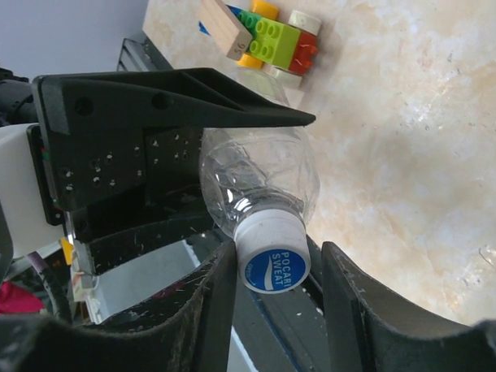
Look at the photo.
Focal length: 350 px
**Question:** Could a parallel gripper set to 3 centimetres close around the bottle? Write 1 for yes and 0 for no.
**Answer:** 0

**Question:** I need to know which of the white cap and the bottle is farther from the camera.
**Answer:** the bottle

